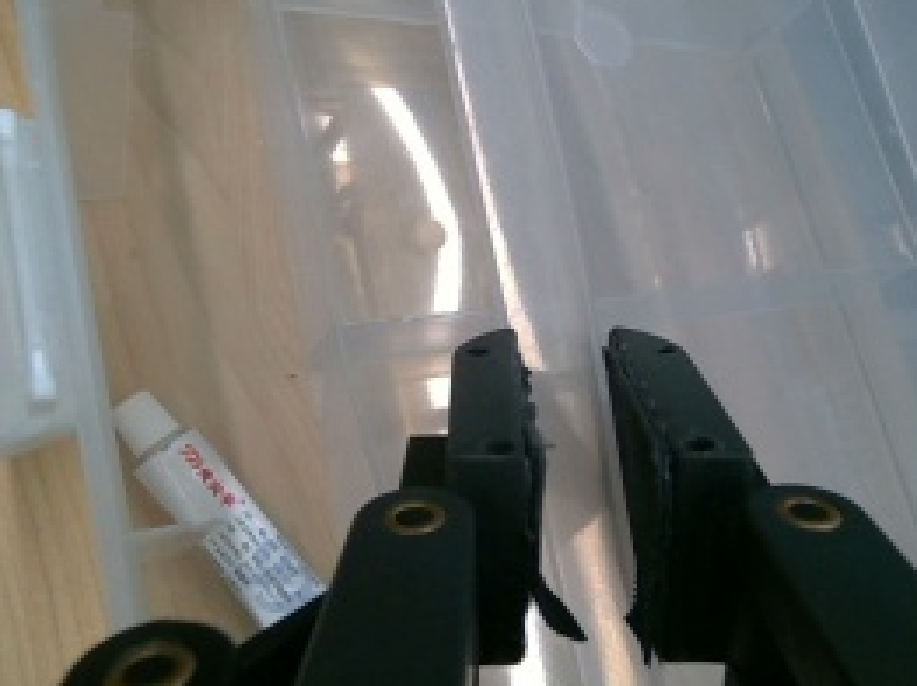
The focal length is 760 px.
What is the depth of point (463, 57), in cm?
15.4
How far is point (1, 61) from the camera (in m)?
0.251
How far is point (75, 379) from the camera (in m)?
0.143
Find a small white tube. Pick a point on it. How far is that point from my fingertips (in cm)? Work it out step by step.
Where the fingertips would meet: at (559, 398), depth ≈ 11.2 cm
Small white tube: at (183, 470), depth ≈ 22.2 cm
Forward = object depth - fingertip depth = 22.2 - 11.2 = 11.0 cm
Right of the fingertips ≈ -10.1 cm
Down from the fingertips ≈ 2.9 cm
Distance = √(forward² + right² + down²) = √(11.0² + (-10.1)² + 2.9²) = 15.2 cm
